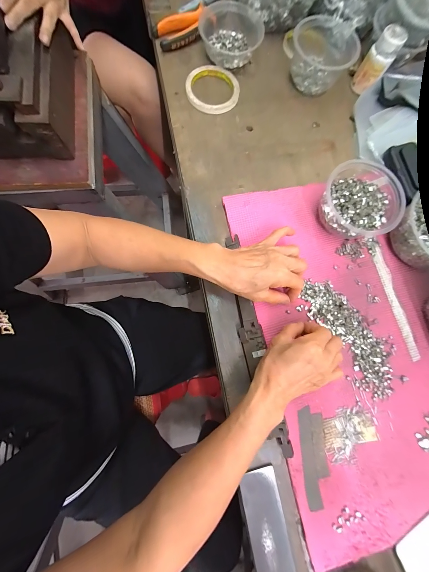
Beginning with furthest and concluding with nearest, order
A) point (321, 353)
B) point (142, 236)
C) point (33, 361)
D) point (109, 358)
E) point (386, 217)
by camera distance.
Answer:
point (109, 358), point (386, 217), point (142, 236), point (321, 353), point (33, 361)

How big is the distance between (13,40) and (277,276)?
1.768 ft

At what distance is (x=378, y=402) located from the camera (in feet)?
1.073

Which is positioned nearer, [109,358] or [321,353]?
[321,353]

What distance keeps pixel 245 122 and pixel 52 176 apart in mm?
363

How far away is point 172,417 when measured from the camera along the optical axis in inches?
36.68

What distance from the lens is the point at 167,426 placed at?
919 millimetres

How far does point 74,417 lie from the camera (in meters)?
0.262

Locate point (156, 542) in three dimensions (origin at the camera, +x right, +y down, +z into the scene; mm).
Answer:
(-55, 245, 216)

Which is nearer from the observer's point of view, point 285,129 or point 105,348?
point 105,348

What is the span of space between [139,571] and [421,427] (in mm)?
388

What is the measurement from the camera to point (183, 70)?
16.10 inches

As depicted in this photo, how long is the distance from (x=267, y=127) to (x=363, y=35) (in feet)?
0.967

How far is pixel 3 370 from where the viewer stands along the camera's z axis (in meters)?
0.186

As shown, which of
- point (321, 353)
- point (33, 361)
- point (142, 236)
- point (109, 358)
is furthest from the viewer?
point (109, 358)

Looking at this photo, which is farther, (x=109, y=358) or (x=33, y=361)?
(x=109, y=358)

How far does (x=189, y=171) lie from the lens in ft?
1.280

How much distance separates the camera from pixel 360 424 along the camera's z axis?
0.319m

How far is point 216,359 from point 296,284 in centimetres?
16.0

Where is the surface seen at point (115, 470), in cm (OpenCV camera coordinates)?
(-20.6, 38.1, 46.8)

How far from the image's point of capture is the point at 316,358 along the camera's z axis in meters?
0.260

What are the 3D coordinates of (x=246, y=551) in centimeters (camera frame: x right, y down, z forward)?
(11.9, 98.8, 84.0)
